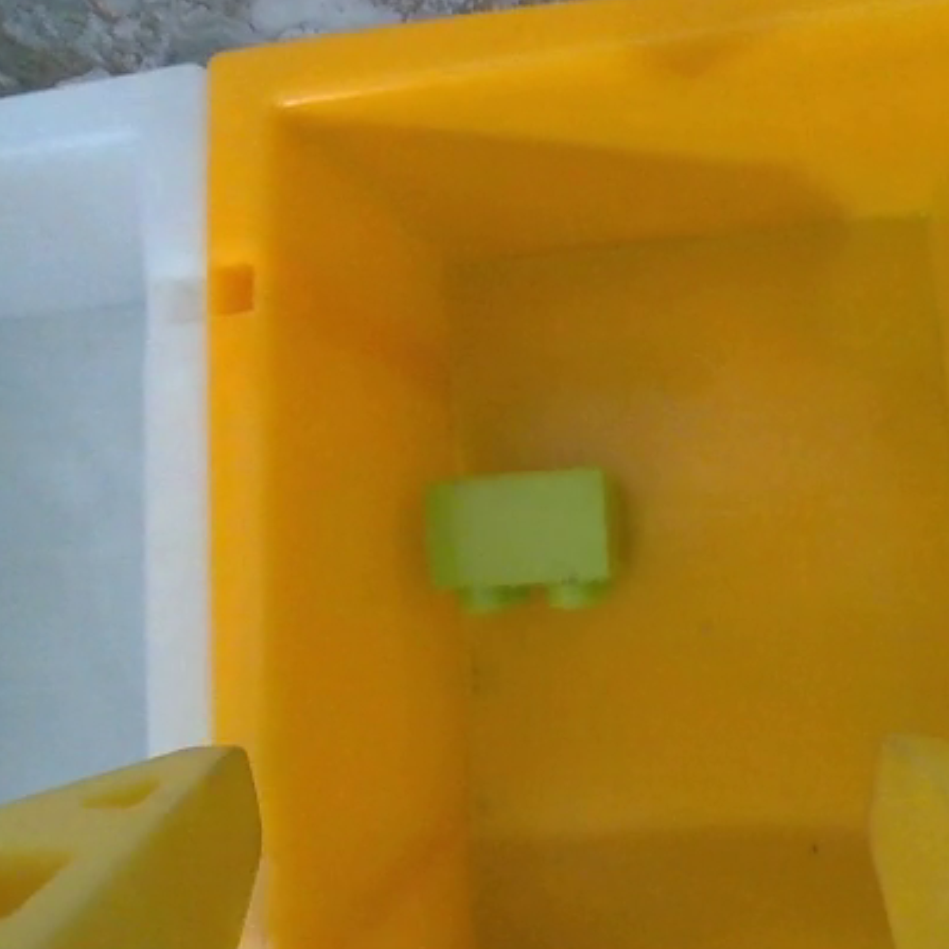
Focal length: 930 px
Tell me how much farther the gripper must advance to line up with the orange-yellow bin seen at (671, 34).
~5.9 centimeters.
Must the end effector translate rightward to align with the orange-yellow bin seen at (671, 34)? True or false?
True.
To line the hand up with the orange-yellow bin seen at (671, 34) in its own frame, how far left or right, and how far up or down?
Right: 1.4 centimeters, up: 6.8 centimeters.
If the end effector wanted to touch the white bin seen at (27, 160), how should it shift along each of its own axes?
Left: 7.9 centimeters, up: 5.0 centimeters, forward: 7.3 centimeters.
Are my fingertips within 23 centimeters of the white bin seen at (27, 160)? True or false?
True.
